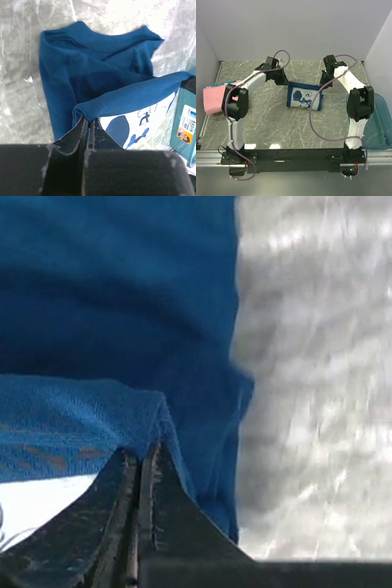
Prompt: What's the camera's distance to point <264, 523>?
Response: 276mm

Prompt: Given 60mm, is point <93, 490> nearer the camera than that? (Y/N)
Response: N

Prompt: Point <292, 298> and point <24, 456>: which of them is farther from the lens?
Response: point <292, 298>

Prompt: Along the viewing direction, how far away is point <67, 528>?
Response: 89mm

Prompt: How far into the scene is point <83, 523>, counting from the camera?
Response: 91mm

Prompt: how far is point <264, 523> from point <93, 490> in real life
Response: 181mm

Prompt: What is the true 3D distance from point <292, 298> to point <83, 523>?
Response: 140mm

